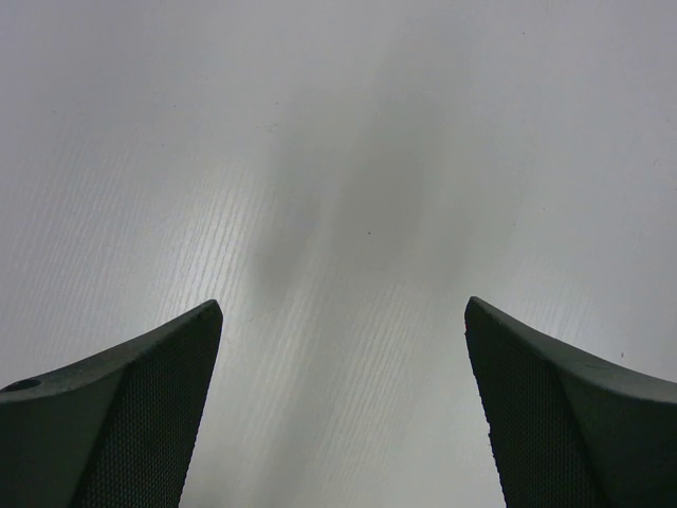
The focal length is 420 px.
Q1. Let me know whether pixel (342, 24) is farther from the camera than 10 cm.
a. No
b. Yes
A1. b

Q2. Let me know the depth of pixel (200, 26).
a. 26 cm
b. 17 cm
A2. a

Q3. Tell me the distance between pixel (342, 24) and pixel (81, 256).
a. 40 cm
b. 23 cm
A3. b

